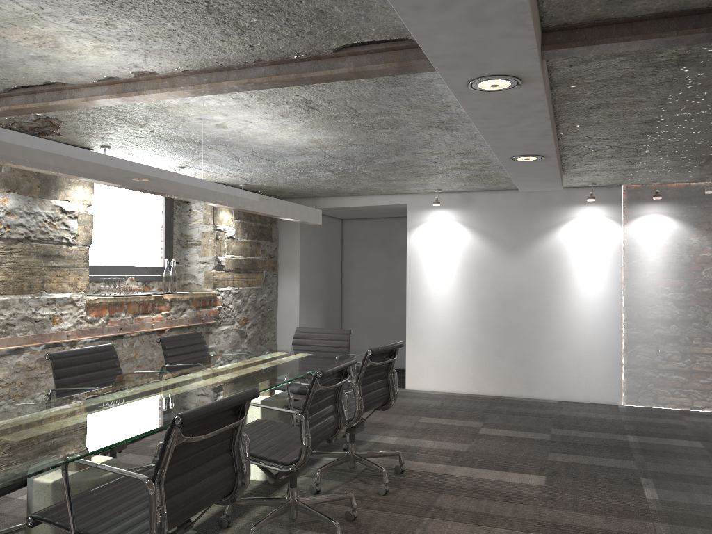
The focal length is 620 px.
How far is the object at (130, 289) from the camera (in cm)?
508.3
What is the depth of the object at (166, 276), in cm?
545.0
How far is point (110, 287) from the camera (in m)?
4.83
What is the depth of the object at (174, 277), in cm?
553.8
